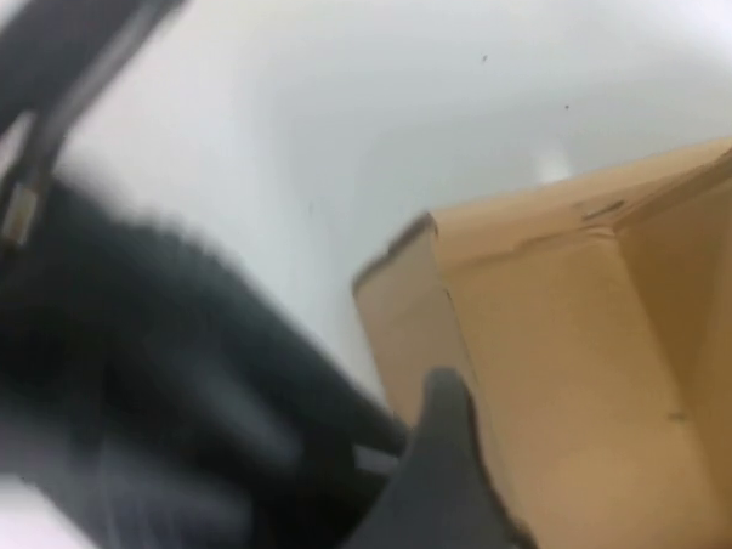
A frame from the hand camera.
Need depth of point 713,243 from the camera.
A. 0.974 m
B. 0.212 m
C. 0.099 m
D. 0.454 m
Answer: D.
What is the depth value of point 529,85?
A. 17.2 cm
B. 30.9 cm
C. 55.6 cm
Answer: C.
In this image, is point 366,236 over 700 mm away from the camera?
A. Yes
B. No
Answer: B.
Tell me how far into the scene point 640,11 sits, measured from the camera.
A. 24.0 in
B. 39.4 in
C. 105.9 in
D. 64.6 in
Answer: A.
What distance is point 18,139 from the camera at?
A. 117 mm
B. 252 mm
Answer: A.
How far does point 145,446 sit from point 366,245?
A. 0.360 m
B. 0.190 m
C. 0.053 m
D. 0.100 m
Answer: A.
